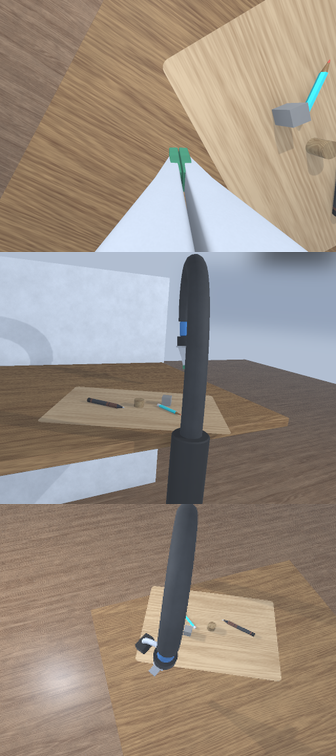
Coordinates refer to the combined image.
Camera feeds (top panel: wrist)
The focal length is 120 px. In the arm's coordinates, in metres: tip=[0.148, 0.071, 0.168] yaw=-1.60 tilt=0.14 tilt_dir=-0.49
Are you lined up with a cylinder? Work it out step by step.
Cylinder: pixel (321, 148)
Where the gripper would land: (170, 134)
Offset right in the picture ~ 0.245 m
Offset up in the picture ~ -0.019 m
Picture right, in the arm's axes = (cos(yaw), sin(yaw)) = (cos(-1.60), sin(-1.60)) = (-0.029, -1.000)
Picture up, in the arm's axes = (-sin(yaw), cos(yaw)) = (1.000, -0.029)
Move = offset right * picture right + offset up * picture up = 0.245 * (-0.029, -1.000) + (-0.019) * (1.000, -0.029) = (-0.026, -0.244) m
New position = tip + move = (0.148, 0.071) + (-0.026, -0.244) = (0.122, -0.173) m
Distance to move = sqrt((-0.026)**2 + (-0.244)**2) = 0.245 m
Lined up (within 0.02 m)? 0.245 >= 0.02, so no
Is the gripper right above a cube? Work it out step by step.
Cube: pixel (292, 114)
Where the gripper would land: (170, 134)
Offset right in the picture ~ 0.174 m
Offset up in the picture ~ 0.035 m
Picture right, in the arm's axes = (cos(yaw), sin(yaw)) = (cos(-1.60), sin(-1.60)) = (-0.029, -1.000)
Picture up, in the arm's axes = (-sin(yaw), cos(yaw)) = (1.000, -0.029)
Move = offset right * picture right + offset up * picture up = 0.174 * (-0.029, -1.000) + 0.035 * (1.000, -0.029) = (0.030, -0.175) m
New position = tip + move = (0.148, 0.071) + (0.030, -0.175) = (0.178, -0.104) m
Distance to move = sqrt(0.030**2 + (-0.175)**2) = 0.178 m
Lined up (within 0.02 m)? 0.178 >= 0.02, so no
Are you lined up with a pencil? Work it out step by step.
Pencil: pixel (318, 85)
Where the gripper would land: (170, 134)
Offset right in the picture ~ 0.234 m
Offset up in the picture ~ 0.081 m
Picture right, in the arm's axes = (cos(yaw), sin(yaw)) = (cos(-1.60), sin(-1.60)) = (-0.029, -1.000)
Picture up, in the arm's axes = (-sin(yaw), cos(yaw)) = (1.000, -0.029)
Move = offset right * picture right + offset up * picture up = 0.234 * (-0.029, -1.000) + 0.081 * (1.000, -0.029) = (0.074, -0.236) m
New position = tip + move = (0.148, 0.071) + (0.074, -0.236) = (0.222, -0.165) m
Distance to move = sqrt(0.074**2 + (-0.236)**2) = 0.247 m
Lined up (within 0.02 m)? 0.247 >= 0.02, so no
